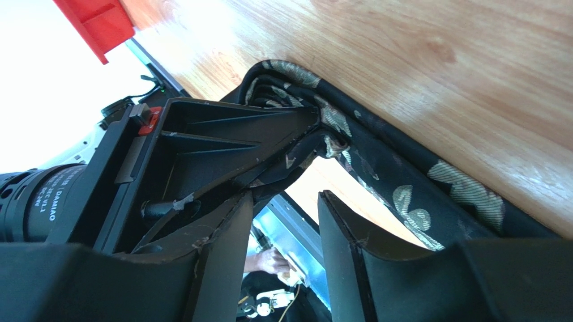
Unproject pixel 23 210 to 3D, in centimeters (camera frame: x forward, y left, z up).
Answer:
(13.4, 12.2, -2.4)

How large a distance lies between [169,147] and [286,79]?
70 millimetres

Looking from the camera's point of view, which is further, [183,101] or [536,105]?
[183,101]

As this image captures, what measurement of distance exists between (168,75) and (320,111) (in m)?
0.456

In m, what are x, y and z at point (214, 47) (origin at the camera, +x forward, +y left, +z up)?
(0.233, 0.055, 0.092)

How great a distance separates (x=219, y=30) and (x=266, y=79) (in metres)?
0.077

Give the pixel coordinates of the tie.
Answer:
[410, 194]

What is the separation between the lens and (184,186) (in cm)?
13.9

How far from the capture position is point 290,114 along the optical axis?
151 mm

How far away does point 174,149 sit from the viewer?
14.8cm

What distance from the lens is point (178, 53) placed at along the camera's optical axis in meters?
0.350

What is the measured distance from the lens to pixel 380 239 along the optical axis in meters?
0.079

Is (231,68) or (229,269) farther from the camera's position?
(231,68)

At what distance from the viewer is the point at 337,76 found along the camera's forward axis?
12.9 cm

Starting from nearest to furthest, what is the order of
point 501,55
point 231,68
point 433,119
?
point 501,55, point 433,119, point 231,68

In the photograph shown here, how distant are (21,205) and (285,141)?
0.421 feet

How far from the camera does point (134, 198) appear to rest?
11.9cm

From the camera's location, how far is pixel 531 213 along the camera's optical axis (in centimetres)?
9.2
